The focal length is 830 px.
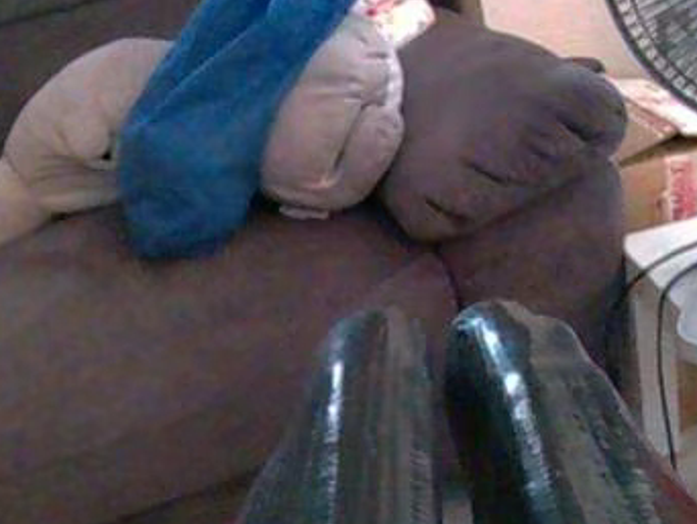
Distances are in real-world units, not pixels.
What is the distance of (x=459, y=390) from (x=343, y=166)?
88.7 cm

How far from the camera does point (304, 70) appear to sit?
962 mm

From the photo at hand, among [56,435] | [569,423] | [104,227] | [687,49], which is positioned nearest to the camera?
[569,423]

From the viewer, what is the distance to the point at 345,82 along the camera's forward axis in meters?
0.95

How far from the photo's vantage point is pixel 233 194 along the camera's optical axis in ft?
3.18

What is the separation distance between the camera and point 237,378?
91.1cm

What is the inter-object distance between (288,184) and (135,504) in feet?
1.36

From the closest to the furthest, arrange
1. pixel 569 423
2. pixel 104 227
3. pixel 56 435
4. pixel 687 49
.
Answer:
pixel 569 423 < pixel 687 49 < pixel 56 435 < pixel 104 227

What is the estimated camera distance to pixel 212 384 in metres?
0.91

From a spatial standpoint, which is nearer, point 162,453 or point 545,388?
point 545,388

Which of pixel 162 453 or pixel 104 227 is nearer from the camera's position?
pixel 162 453

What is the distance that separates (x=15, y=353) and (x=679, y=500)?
0.96 meters

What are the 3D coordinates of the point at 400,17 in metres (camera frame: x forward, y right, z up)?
(1.216, 0.076, 0.359)

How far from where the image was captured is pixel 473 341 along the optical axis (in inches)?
3.45

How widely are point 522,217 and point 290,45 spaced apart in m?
0.33

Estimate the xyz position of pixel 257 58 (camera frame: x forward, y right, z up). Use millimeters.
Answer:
(943, -103, 230)

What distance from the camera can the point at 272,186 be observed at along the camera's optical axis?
39.31 inches

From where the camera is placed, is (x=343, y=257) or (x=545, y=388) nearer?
(x=545, y=388)

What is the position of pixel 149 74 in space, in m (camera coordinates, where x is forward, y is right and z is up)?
(1.155, -0.275, 0.258)

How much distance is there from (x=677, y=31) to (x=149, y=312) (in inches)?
24.24

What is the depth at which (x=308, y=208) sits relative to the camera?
3.325 ft

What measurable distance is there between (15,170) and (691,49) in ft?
3.06

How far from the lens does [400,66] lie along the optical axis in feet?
3.58
